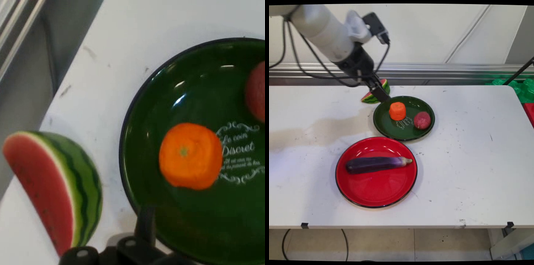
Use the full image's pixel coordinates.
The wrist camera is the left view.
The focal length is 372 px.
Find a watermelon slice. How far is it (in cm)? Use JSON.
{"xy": [53, 188], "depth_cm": 36.7}
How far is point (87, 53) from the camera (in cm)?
44.8
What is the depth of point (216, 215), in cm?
37.1
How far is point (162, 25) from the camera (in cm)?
43.8
